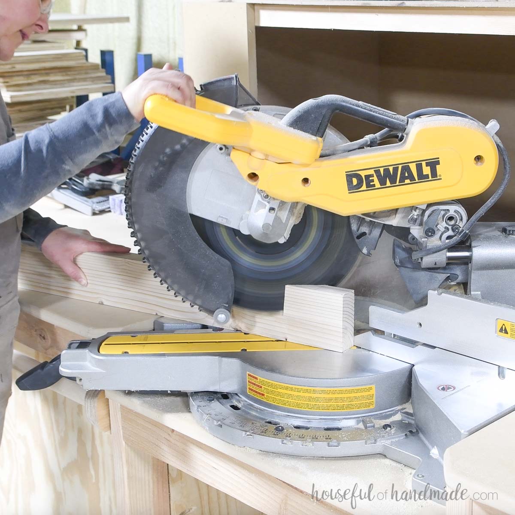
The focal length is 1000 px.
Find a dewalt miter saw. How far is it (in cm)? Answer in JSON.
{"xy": [301, 195], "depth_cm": 125.6}
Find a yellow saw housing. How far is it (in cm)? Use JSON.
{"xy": [348, 172], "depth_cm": 124.1}
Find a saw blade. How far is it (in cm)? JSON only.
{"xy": [216, 244], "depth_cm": 138.5}
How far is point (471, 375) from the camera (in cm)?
123.4
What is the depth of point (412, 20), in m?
1.30
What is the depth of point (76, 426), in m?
1.72
